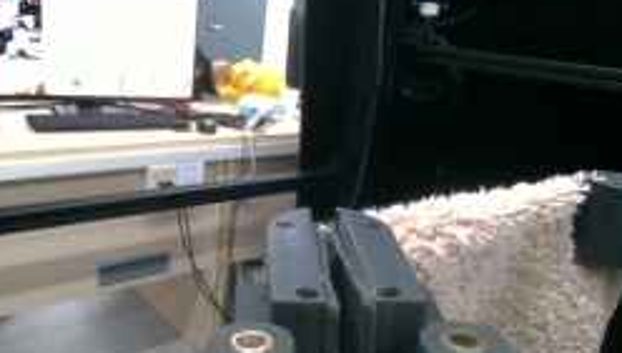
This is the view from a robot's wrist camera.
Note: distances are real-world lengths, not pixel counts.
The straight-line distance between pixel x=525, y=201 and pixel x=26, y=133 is 1.3 m.
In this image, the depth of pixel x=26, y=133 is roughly 1.3 m.
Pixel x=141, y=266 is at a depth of 1.5 m.
